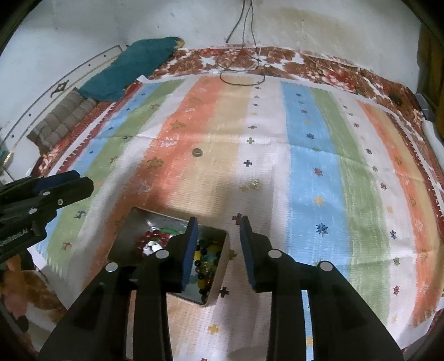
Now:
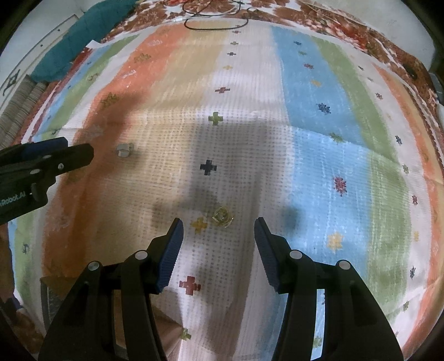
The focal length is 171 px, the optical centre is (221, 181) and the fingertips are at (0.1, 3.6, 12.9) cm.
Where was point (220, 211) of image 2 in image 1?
[255, 182]
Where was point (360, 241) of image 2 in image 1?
[336, 203]
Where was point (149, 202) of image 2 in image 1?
[215, 178]
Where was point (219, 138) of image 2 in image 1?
[253, 150]
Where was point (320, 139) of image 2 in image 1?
[305, 150]
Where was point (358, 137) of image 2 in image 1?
[331, 149]
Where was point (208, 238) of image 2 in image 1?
[248, 194]
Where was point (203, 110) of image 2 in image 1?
[243, 136]
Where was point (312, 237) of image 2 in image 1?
[304, 195]
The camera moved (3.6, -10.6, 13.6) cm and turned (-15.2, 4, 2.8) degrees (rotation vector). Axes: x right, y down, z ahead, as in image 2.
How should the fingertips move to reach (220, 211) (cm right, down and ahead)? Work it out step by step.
In image 1: (255, 182)
Lens distortion: small
With the camera's turn undone = (255, 182) rotated by (15.2, -4, -2.8) degrees = (243, 134)
Shift in y = 134 - 211 = -77 px
Pixels from centre = 134 - 181 = -47 px
Depth = (focal length * move down - pixels from centre * move ahead) / shift = (171 * (-10.6) - (-47) * 13.6) / (-77) = (-1812.6 - (-639.2)) / (-77) = -1173.4 / (-77) = 15.2 cm
Right of the camera = (x - centre x) * depth / focal length = (220 - 221) * 15.2 / 171 = -0.1 cm
Down from the camera = (y - centre y) * depth / focal length = (211 - 181) * 15.2 / 171 = 2.7 cm
Offset = (right, down, depth) - fingertips = (-0.1, 2.7, 15.2) - (0.1, 3.6, 12.9) = (-0.2, -0.9, 2.3) cm
If I closed now, would that point be between the fingertips? no
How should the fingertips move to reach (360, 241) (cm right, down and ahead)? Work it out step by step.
In image 1: (336, 203)
Lens distortion: too large to triangulate
Estimated depth ≈ 13.0 cm
Right of the camera ≈ 14.9 cm
Down from the camera ≈ 6.4 cm
Offset = (right, down, depth) - fingertips = (14.9, 6.4, 13.0) - (0.1, 3.6, 12.9) = (14.8, 2.8, 0.1) cm
If I closed now, would that point be between the fingertips? no
